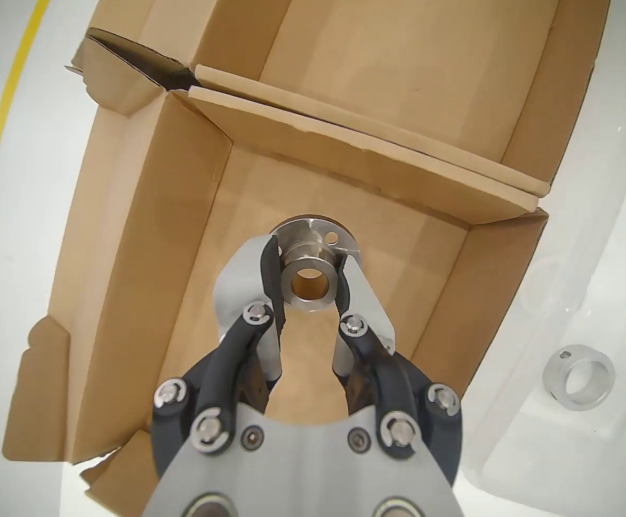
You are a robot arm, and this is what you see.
What's the depth to the metal flanged bushing at column 310, row 281?
=> around 5.1 inches
how about pixel column 366, row 204, is it farther than 10 inches from the camera
(Y/N)
=> N
Pixel column 324, row 148 and pixel column 388, row 101: how much farther off is the second one?
=> around 1.5 inches
What's the camera's distance to pixel column 360, row 19?
=> around 7.7 inches
